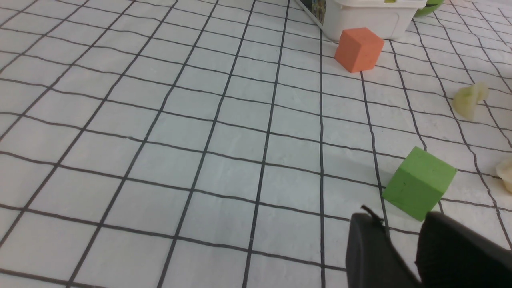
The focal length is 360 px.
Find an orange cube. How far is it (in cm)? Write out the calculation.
Position in the image: (358, 49)
Edges: (349, 71), (367, 28)
Apparent span = √((367 - 349)² + (71 - 28)²) = 47 px
Real span ≈ 5.3 cm
Depth = focal length × real span / apparent span = 360 × 5.3 / 47 = 40.6 cm
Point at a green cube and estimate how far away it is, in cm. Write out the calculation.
Position in the image: (418, 181)
Edges: (402, 210), (436, 157)
Apparent span = √((436 - 402)² + (210 - 157)²) = 63 px
Real span ≈ 4.6 cm
Depth = focal length × real span / apparent span = 360 × 4.6 / 63 = 26.3 cm
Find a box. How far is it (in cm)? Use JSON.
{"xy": [368, 16], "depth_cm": 44.0}
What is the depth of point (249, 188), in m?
0.269
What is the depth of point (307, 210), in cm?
26.2
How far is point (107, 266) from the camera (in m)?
0.210
